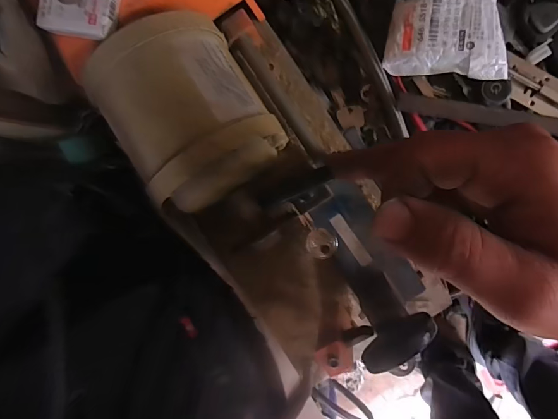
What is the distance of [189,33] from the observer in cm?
24.5

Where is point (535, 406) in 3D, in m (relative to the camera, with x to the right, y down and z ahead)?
(0.424, 0.322, 0.608)

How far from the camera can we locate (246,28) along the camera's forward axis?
12.33 inches

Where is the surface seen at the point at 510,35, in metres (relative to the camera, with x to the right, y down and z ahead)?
(0.217, -0.163, 0.321)

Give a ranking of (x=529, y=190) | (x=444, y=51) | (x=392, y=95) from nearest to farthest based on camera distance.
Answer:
(x=529, y=190) → (x=444, y=51) → (x=392, y=95)

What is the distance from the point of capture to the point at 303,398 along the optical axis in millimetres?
274

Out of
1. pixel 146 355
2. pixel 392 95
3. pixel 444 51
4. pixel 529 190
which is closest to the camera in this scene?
pixel 529 190

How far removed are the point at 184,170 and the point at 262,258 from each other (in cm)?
13.7

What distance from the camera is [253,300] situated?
14.07 inches

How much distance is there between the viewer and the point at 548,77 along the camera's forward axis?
320 mm

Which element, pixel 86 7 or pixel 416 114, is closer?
pixel 86 7

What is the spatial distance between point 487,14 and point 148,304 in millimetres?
346

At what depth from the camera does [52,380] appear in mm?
173

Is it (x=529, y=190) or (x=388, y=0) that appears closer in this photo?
(x=529, y=190)

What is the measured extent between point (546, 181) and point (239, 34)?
0.27 meters

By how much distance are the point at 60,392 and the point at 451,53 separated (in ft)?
1.14

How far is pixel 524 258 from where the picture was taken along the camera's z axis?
0.389 ft

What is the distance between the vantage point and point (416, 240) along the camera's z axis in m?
0.13

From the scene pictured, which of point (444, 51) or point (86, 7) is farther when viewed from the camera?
point (444, 51)

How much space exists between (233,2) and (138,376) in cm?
27.3

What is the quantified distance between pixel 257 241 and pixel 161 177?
0.08m

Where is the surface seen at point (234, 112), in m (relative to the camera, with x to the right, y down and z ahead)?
(-0.029, -0.064, 0.241)

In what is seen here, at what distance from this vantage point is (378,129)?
354mm
